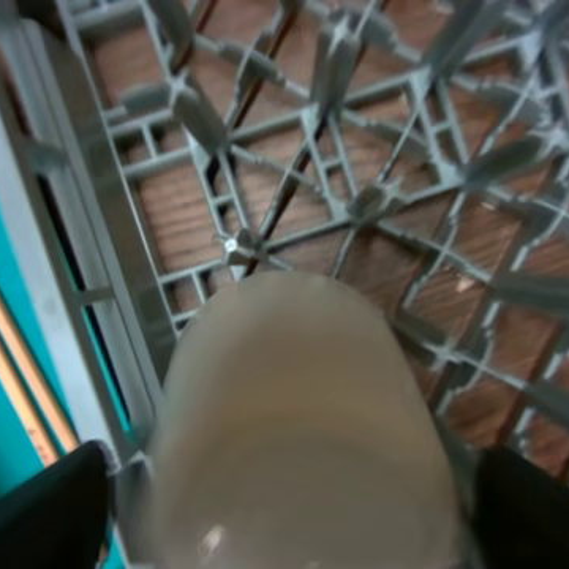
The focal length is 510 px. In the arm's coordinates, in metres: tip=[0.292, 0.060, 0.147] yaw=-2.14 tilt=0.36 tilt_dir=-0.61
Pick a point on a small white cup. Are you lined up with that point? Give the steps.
Small white cup: at (296, 425)
Going straight down, the gripper lands at: (291, 470)
Offset right in the picture ≈ 0.001 m
Offset up in the picture ≈ 0.014 m
Picture right, in the arm's axes = (cos(yaw), sin(yaw)) = (cos(-2.14), sin(-2.14)) = (-0.539, -0.842)
Picture up, in the arm's axes = (-sin(yaw), cos(yaw)) = (0.842, -0.539)
Move = offset right × picture right + offset up × picture up = 0.001 × (-0.539, -0.842) + 0.014 × (0.842, -0.539) = (0.011, -0.008) m
Goal = tip + move = (0.292, 0.060) + (0.011, -0.008) = (0.303, 0.052) m
Length of the move = √(0.011² + (-0.008)²) = 0.014 m
Lined up (within 0.02 m)? 0.014 < 0.02, so yes
